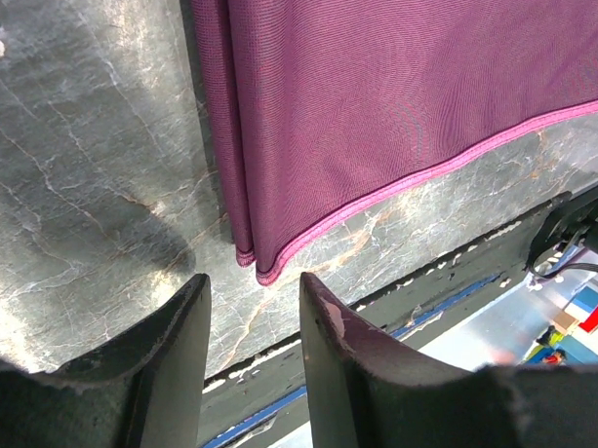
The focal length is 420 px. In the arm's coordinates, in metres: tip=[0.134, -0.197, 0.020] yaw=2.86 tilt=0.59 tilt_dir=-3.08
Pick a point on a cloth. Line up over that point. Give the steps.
Cloth: pixel (371, 86)
Spot straight below the gripper: (251, 279)
Error right in the image ≈ 0.053 m
Error up in the image ≈ 0.056 m
Image right, in the arm's axes = (cos(yaw), sin(yaw)) = (cos(2.86), sin(2.86)) = (-0.961, 0.278)
Image up, in the arm's axes = (-sin(yaw), cos(yaw)) = (-0.278, -0.961)
Move = error right · image right + error up · image up = 0.053 · (-0.961, 0.278) + 0.056 · (-0.278, -0.961) = (-0.067, -0.039) m
Goal = tip + move = (0.134, -0.197) + (-0.067, -0.039) = (0.067, -0.236) m
Distance to move = √((-0.067)² + (-0.039)²) = 0.078 m
Lined up to begin with (within 0.02 m)? 0.078 ≥ 0.02, so no
